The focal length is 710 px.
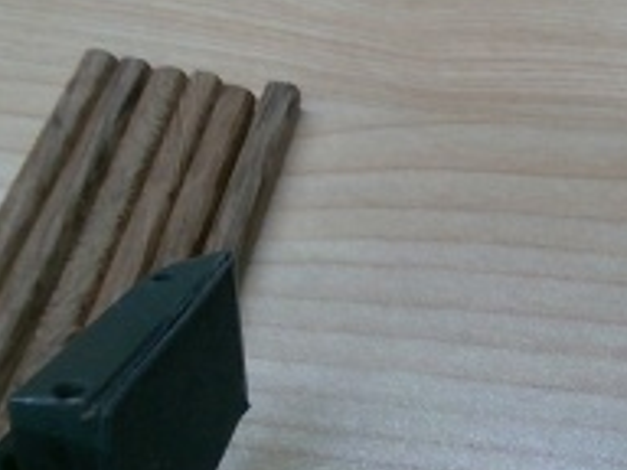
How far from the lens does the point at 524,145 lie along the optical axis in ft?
0.452

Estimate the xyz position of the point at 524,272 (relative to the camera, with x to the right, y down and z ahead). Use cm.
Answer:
(3.8, 0.7, 12.3)

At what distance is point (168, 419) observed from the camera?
74mm

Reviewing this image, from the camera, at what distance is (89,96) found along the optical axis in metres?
0.149

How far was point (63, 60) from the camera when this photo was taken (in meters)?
0.165

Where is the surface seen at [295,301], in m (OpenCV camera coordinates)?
(-0.003, 0.012, 0.126)

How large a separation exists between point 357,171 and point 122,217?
4.3cm

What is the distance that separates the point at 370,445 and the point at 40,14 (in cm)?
12.4

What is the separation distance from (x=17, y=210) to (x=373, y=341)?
0.067 meters

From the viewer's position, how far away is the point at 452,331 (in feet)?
0.391

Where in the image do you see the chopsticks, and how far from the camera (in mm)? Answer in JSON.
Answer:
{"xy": [132, 181], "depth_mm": 136}

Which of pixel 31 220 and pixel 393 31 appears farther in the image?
pixel 393 31

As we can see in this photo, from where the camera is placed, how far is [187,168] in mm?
138

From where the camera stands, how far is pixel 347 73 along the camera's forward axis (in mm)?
153

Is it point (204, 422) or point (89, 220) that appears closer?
point (204, 422)

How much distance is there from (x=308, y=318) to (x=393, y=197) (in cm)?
2.9

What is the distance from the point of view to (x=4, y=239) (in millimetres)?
133

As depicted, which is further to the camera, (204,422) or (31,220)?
(31,220)
